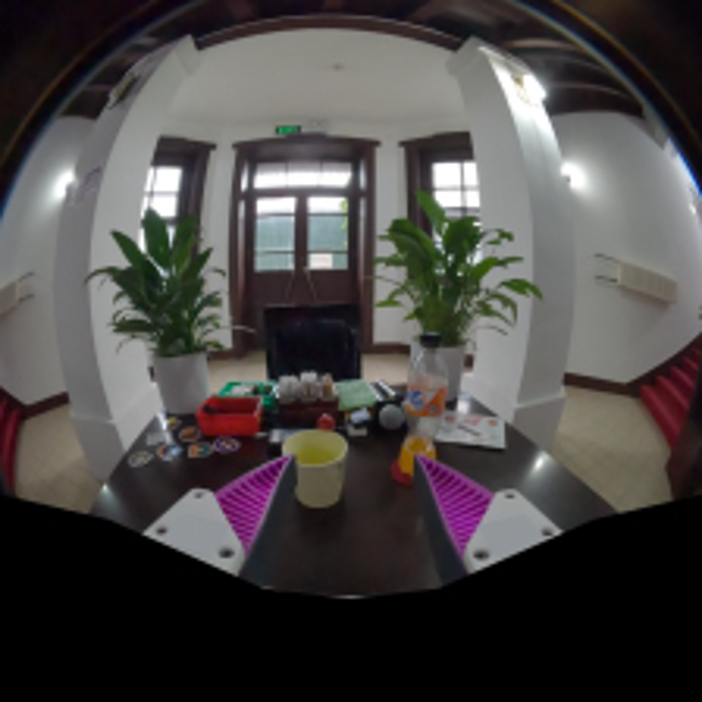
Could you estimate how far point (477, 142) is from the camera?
1169 millimetres

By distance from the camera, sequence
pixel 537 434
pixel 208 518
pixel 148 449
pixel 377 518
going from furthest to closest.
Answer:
pixel 537 434
pixel 148 449
pixel 377 518
pixel 208 518

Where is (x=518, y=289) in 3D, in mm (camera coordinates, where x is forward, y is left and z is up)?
(691, -492, 177)

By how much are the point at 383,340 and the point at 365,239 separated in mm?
1380

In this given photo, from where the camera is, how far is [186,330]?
594 millimetres

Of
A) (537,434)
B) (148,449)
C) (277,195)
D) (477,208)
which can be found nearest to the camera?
(148,449)

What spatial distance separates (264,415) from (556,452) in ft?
6.367

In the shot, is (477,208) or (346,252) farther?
(346,252)

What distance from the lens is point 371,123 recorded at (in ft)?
9.322

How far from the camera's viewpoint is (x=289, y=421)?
0.591 meters

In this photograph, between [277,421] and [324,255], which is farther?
[324,255]

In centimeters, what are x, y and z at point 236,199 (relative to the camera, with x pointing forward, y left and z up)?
(296.3, 152.6, 197.7)

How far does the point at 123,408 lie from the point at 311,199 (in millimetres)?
3492

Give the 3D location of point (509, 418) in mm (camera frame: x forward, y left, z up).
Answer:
(1217, -808, -356)

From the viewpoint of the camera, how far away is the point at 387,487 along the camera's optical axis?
408mm

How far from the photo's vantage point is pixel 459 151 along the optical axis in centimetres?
271.1

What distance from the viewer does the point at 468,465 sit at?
449 mm

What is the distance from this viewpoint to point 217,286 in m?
3.274

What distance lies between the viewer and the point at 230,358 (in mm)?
3556

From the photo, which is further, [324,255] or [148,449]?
[324,255]

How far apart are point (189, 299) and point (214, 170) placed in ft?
11.773

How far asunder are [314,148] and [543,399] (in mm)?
3823

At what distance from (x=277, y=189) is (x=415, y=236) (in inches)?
136.66
